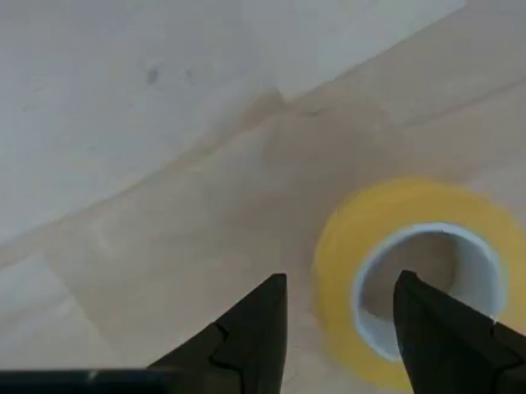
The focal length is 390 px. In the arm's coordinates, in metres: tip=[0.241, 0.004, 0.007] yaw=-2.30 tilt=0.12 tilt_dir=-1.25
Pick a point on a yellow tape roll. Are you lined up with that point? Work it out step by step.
Yellow tape roll: at (334, 281)
Where the gripper would land: (337, 286)
Gap right in the picture ≈ -0.001 m
Gap up in the picture ≈ 0.003 m
Picture right, in the arm's axes = (cos(yaw), sin(yaw)) = (cos(-2.30), sin(-2.30)) = (-0.666, -0.746)
Picture up, in the arm's axes = (-sin(yaw), cos(yaw)) = (0.746, -0.666)
Move = gap right · picture right + gap up · picture up = -0.001 · (-0.666, -0.746) + 0.003 · (0.746, -0.666) = (0.003, -0.001) m
New position = tip + move = (0.241, 0.004) + (0.003, -0.001) = (0.244, 0.003) m
Length of the move = √(0.003² + (-0.001)²) = 0.003 m
Lined up (within 0.02 m)? 0.003 < 0.02, so yes
